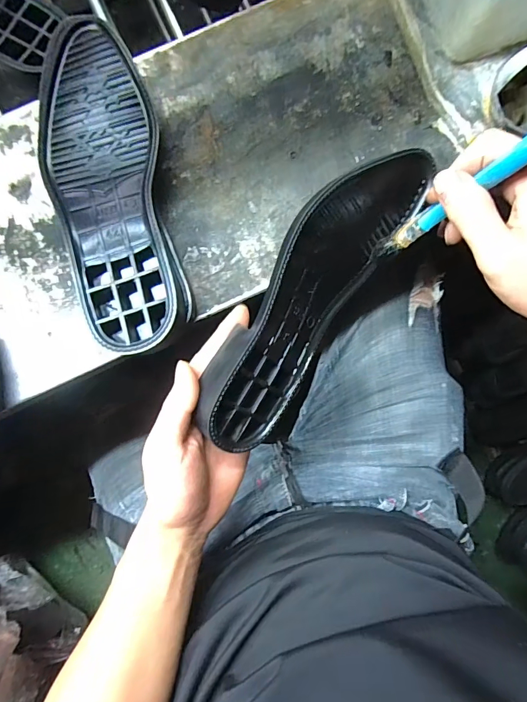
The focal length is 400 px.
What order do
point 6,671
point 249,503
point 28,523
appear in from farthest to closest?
point 28,523
point 6,671
point 249,503

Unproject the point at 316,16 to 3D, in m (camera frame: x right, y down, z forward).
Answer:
(0.047, -0.301, 0.356)

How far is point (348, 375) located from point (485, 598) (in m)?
0.26

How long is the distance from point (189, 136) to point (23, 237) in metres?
0.17

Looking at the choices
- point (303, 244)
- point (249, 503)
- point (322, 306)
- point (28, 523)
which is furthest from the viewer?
point (28, 523)

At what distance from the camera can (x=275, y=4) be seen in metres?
0.36

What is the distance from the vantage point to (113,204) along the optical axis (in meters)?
0.31

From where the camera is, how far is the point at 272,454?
0.50 meters

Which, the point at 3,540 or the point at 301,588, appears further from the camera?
the point at 3,540

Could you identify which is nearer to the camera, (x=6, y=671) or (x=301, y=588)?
(x=301, y=588)

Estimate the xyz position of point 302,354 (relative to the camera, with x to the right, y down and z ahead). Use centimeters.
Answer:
(3.1, 0.3, 31.7)

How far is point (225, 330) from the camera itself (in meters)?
0.29

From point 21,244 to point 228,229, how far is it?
0.18 meters

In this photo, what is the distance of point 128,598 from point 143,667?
0.170 feet

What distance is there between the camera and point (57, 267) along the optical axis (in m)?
0.35

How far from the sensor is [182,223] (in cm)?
34.8

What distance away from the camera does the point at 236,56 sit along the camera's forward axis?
35.2cm

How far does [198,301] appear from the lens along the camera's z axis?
34.8 cm

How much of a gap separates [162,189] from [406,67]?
0.24 metres

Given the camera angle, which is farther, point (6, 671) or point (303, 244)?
point (6, 671)

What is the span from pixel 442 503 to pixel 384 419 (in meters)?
0.12

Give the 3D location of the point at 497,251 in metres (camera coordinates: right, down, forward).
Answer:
(0.145, -0.061, 0.244)

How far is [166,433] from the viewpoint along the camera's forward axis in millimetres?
271
